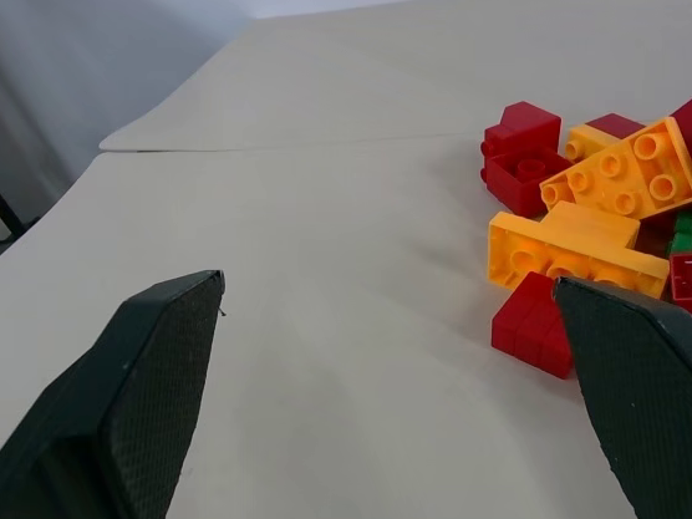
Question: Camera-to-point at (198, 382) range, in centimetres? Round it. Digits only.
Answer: 9

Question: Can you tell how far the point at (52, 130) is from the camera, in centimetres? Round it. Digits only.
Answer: 88

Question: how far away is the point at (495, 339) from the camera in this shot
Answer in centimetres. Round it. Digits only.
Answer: 17

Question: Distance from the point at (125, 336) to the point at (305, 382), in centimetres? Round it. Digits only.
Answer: 11

